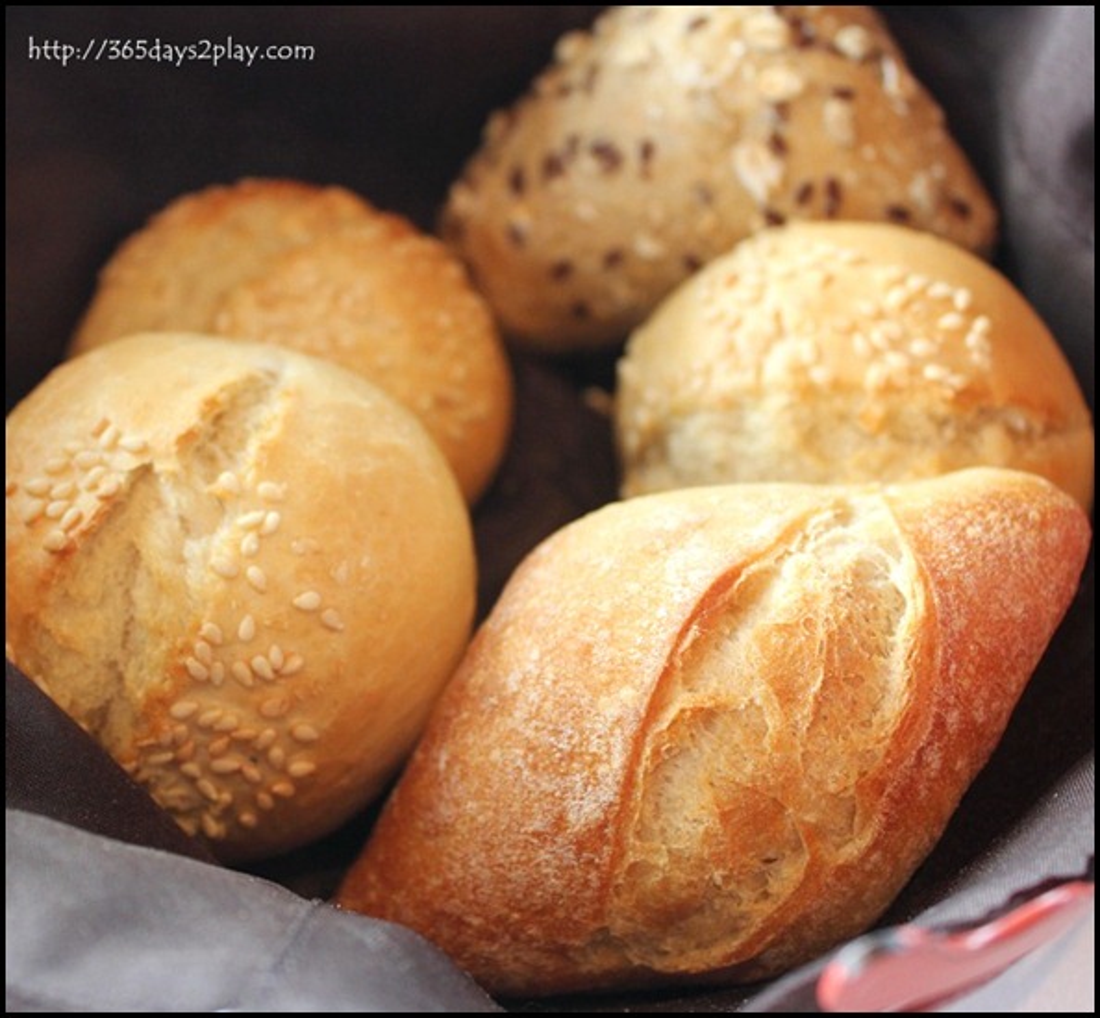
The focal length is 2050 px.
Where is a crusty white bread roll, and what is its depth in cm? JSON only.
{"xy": [717, 730], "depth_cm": 26.4}
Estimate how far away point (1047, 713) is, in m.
0.297
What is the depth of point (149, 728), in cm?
27.4
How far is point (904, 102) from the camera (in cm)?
34.3
